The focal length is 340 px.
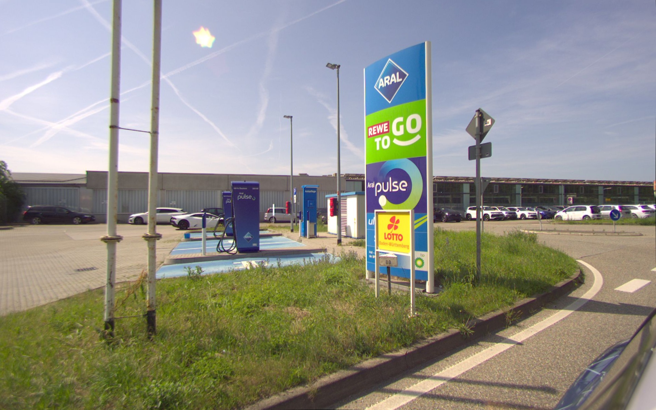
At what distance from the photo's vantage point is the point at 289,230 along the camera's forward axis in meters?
19.3

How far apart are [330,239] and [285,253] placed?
10.5 ft

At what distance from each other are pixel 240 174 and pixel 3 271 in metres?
25.1

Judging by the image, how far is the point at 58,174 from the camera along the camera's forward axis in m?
38.2

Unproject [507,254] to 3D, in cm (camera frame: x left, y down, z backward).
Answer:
(-445, 123, -820)

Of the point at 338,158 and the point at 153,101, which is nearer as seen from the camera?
the point at 153,101

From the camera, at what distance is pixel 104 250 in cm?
1351

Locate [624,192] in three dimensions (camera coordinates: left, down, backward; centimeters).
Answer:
(-4427, -119, -4997)

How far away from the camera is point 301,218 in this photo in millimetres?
15650

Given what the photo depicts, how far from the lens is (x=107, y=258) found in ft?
37.1

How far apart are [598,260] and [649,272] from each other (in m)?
1.72

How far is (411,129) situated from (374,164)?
3.10 ft

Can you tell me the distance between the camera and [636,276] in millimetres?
7163

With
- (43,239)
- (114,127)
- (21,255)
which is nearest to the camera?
(114,127)

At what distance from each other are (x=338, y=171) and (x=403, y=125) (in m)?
6.36

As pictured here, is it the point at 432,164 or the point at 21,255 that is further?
the point at 21,255

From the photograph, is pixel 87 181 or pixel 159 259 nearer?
pixel 159 259

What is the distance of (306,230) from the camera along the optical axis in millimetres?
15097

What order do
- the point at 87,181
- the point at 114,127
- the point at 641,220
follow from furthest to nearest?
the point at 87,181, the point at 641,220, the point at 114,127

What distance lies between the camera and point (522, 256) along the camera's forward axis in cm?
779

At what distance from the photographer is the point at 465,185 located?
137ft

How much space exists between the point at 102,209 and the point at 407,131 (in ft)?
109

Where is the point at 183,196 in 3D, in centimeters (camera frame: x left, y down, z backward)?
(1351, -45, -3266)
